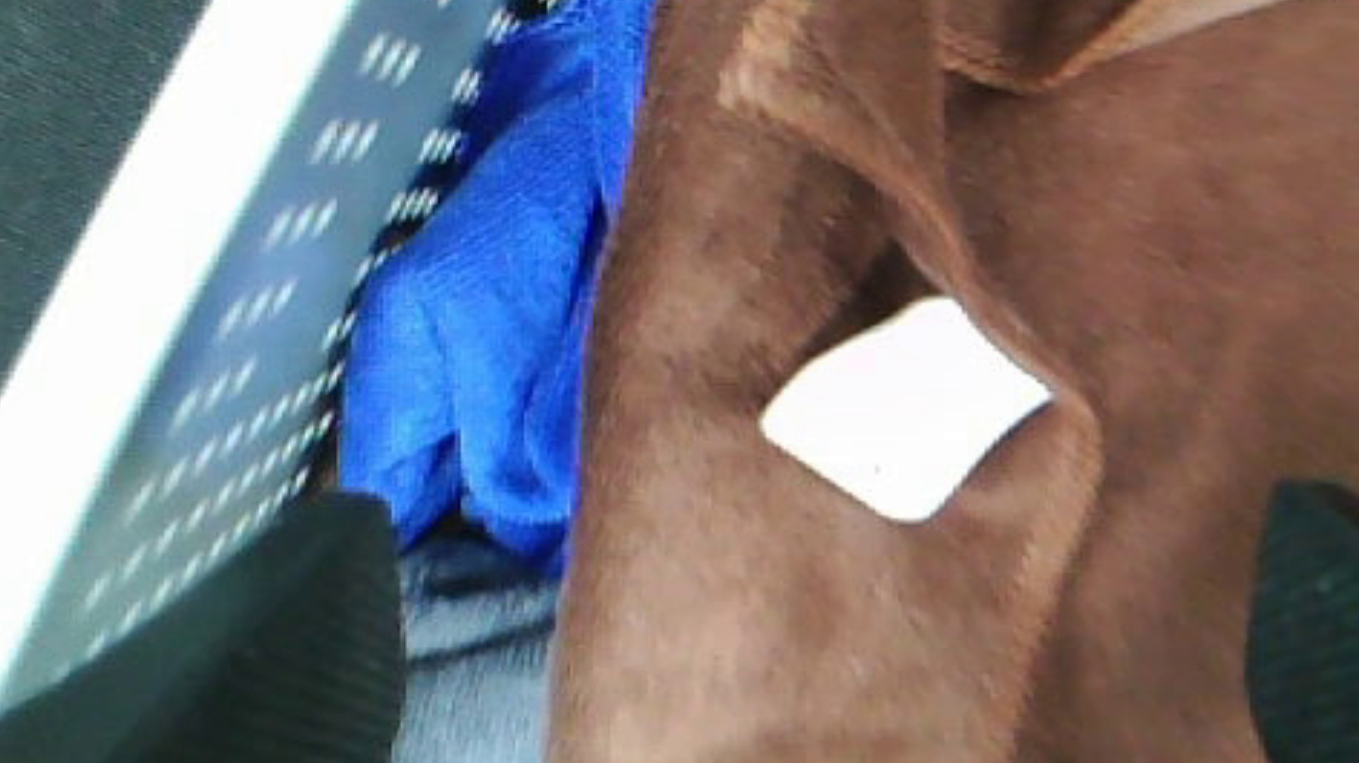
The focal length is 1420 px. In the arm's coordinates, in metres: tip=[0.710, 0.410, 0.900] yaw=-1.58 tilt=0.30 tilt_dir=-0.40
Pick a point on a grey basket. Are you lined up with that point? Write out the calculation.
Grey basket: at (344, 79)
Spot straight below the gripper: (748, 404)
Error right in the image: about -0.043 m
Error up in the image: about 0.043 m
Image right, in the arm's axes = (cos(yaw), sin(yaw)) = (cos(-1.58), sin(-1.58)) = (-0.009, -1.000)
Image up, in the arm's axes = (-sin(yaw), cos(yaw)) = (1.000, -0.009)
Move = error right * image right + error up * image up = -0.043 * (-0.009, -1.000) + 0.043 * (1.000, -0.009) = (0.043, 0.043) m
Goal = tip + move = (0.710, 0.410) + (0.043, 0.043) = (0.753, 0.453) m
Length of the move = sqrt(0.043^2 + 0.043^2) = 0.061 m
Lined up (within 0.02 m)? 0.061 >= 0.02, so no
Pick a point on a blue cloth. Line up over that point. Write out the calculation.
Blue cloth: at (488, 369)
Spot straight below the gripper: (748, 404)
Error right in the image: about -0.035 m
Error up in the image: about 0.004 m
Image right, in the arm's axes = (cos(yaw), sin(yaw)) = (cos(-1.58), sin(-1.58)) = (-0.009, -1.000)
Image up, in the arm's axes = (-sin(yaw), cos(yaw)) = (1.000, -0.009)
Move = error right * image right + error up * image up = -0.035 * (-0.009, -1.000) + 0.004 * (1.000, -0.009) = (0.004, 0.035) m
Goal = tip + move = (0.710, 0.410) + (0.004, 0.035) = (0.714, 0.445) m
Length of the move = sqrt(0.004^2 + 0.035^2) = 0.035 m
Already lined up (within 0.02 m)? 0.035 >= 0.02, so no
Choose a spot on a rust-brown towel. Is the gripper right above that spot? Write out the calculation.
Rust-brown towel: at (1176, 251)
Spot straight below the gripper: (748, 404)
Error right in the image: about 0.064 m
Error up in the image: about 0.020 m
Image right, in the arm's axes = (cos(yaw), sin(yaw)) = (cos(-1.58), sin(-1.58)) = (-0.009, -1.000)
Image up, in the arm's axes = (-sin(yaw), cos(yaw)) = (1.000, -0.009)
Move = error right * image right + error up * image up = 0.064 * (-0.009, -1.000) + 0.020 * (1.000, -0.009) = (0.019, -0.064) m
Goal = tip + move = (0.710, 0.410) + (0.019, -0.064) = (0.729, 0.346) m
Length of the move = sqrt(0.019^2 + (-0.064)^2) = 0.067 m
Lined up (within 0.02 m)? 0.067 >= 0.02, so no
